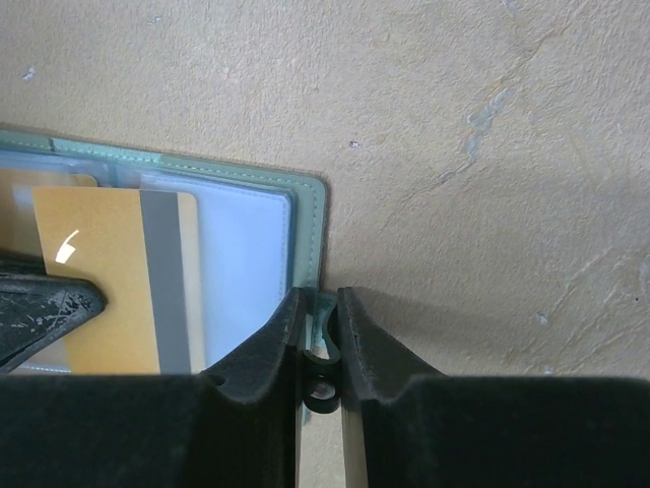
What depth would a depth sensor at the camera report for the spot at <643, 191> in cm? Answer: 11.6 cm
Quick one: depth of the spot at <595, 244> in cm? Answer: 12.4 cm
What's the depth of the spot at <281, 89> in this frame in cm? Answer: 13.2 cm
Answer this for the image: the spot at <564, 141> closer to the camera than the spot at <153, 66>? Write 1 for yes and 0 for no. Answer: 1
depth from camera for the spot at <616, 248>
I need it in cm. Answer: 12.3 cm
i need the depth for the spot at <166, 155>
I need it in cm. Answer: 15.0 cm
